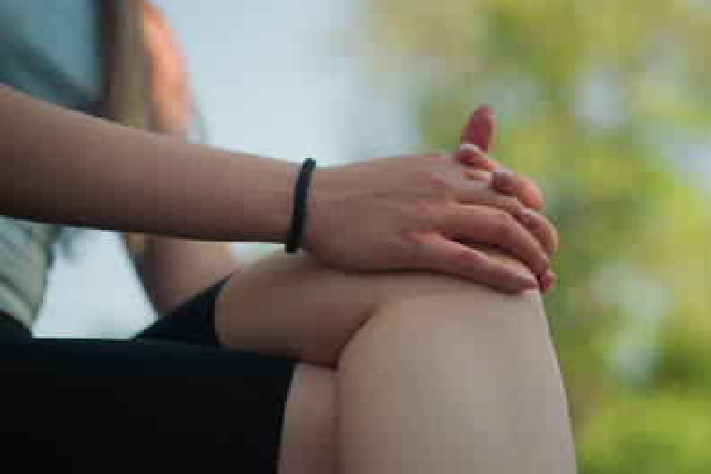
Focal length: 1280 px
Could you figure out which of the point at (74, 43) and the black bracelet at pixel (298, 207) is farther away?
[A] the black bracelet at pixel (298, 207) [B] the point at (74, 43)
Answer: B
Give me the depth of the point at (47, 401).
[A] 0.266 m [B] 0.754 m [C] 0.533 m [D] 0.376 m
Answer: B
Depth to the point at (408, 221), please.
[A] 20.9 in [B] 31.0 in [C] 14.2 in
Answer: B
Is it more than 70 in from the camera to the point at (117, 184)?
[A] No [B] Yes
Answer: A
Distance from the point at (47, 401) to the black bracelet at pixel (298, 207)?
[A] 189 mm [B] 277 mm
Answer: A
